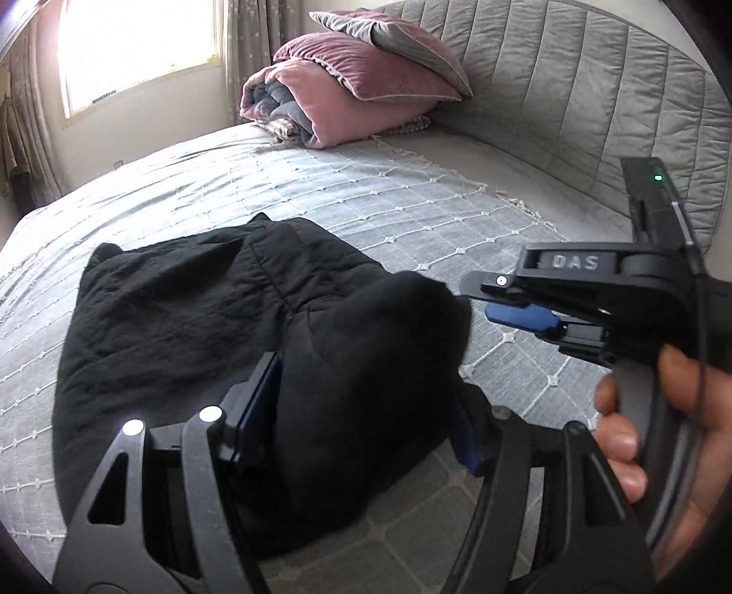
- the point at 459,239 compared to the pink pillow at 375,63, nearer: the point at 459,239
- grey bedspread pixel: 366,201
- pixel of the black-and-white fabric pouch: not in view
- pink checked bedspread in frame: no
